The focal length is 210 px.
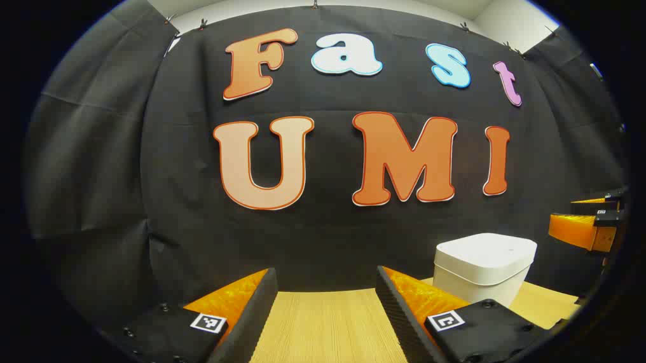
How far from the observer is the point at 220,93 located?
63.8 cm

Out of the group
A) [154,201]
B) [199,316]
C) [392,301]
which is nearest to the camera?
[199,316]

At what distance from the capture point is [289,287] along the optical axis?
67.0 centimetres

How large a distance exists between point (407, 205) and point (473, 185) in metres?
0.298

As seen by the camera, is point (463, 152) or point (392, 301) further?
point (463, 152)

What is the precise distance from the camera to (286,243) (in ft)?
2.184

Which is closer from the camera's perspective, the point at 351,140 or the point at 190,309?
the point at 190,309

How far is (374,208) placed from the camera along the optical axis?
0.654 metres

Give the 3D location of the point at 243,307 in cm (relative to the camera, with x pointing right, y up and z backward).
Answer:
(-4.3, -7.7, -8.4)

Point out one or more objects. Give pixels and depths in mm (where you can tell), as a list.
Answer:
- wooden table [325,344]
- white desktop bin [485,267]: 243 mm

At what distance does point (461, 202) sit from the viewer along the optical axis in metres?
0.627

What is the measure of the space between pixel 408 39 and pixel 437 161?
62.3cm

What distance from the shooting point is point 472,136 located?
2.027 ft

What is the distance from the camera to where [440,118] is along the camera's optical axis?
0.594 m

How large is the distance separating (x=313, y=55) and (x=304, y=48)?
0.196 feet

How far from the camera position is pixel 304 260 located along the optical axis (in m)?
0.669

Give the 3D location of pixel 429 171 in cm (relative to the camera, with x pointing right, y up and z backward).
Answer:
(35.1, 3.6, -60.6)

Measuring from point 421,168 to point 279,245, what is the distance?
56.2cm
